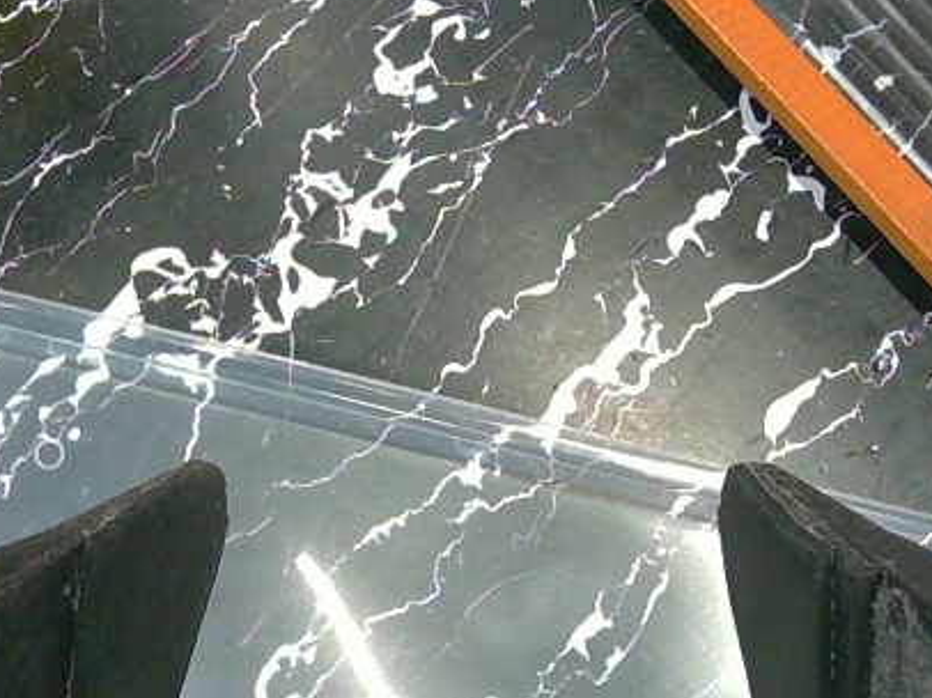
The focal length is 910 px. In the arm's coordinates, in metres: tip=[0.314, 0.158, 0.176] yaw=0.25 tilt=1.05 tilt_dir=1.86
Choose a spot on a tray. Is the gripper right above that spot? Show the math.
Tray: pixel (474, 575)
Where the gripper would land: (519, 504)
Error right in the picture ~ -0.015 m
Error up in the picture ~ -0.024 m
Picture right, in the arm's axes = (cos(yaw), sin(yaw)) = (cos(0.25), sin(0.25)) = (0.969, 0.247)
Picture up, in the arm's axes = (-sin(yaw), cos(yaw)) = (-0.247, 0.969)
Move = error right * picture right + error up * picture up = -0.015 * (0.969, 0.247) + (-0.024) * (-0.247, 0.969) = (-0.009, -0.027) m
Goal = tip + move = (0.314, 0.158) + (-0.009, -0.027) = (0.305, 0.131) m
Length of the move = sqrt((-0.009)**2 + (-0.027)**2) = 0.028 m
Lined up (within 0.02 m)? 0.028 >= 0.02, so no
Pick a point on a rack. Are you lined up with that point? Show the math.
Rack: pixel (887, 203)
Where the gripper would land: (519, 504)
Error right in the picture ~ 0.120 m
Error up in the picture ~ 0.093 m
Picture right, in the arm's axes = (cos(yaw), sin(yaw)) = (cos(0.25), sin(0.25)) = (0.969, 0.247)
Picture up, in the arm's axes = (-sin(yaw), cos(yaw)) = (-0.247, 0.969)
Move = error right * picture right + error up * picture up = 0.120 * (0.969, 0.247) + 0.093 * (-0.247, 0.969) = (0.093, 0.120) m
Goal = tip + move = (0.314, 0.158) + (0.093, 0.120) = (0.407, 0.278) m
Length of the move = sqrt(0.093**2 + 0.120**2) = 0.152 m
Lined up (within 0.02 m)? 0.152 >= 0.02, so no
